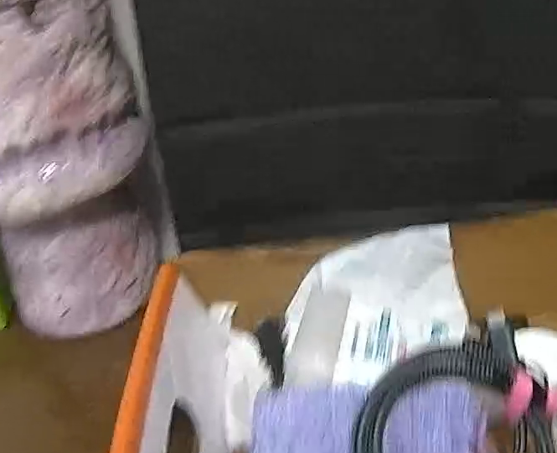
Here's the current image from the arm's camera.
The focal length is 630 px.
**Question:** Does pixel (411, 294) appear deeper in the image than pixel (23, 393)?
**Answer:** No.

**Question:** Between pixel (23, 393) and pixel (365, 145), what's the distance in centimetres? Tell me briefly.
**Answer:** approx 24.9 cm

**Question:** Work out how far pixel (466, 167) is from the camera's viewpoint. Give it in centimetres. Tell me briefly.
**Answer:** I'd say 33.1 cm.

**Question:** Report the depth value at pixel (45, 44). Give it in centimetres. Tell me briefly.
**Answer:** Maybe 31.3 cm.

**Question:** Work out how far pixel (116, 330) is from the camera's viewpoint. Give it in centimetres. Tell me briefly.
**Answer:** Pixel (116, 330) sits about 39.5 cm away.

